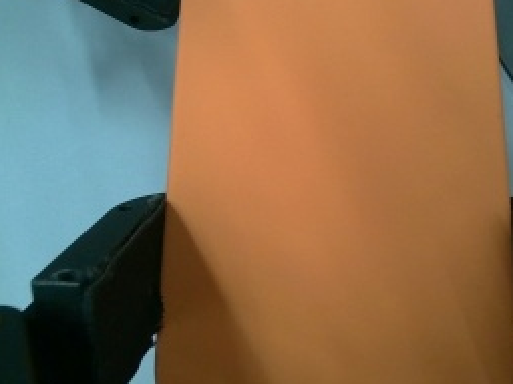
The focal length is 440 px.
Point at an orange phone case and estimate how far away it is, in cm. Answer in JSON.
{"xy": [340, 326], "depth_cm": 7.7}
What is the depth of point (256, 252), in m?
0.080
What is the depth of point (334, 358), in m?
0.076
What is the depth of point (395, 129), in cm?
8.4
